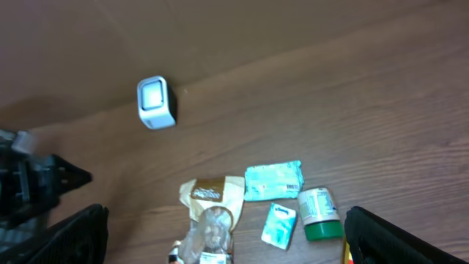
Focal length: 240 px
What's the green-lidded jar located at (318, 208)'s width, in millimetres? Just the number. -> 60
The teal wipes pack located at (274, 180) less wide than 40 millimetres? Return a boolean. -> False
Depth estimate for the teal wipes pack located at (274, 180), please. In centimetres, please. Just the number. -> 50.2
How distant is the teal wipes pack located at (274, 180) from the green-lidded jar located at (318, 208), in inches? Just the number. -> 4.5
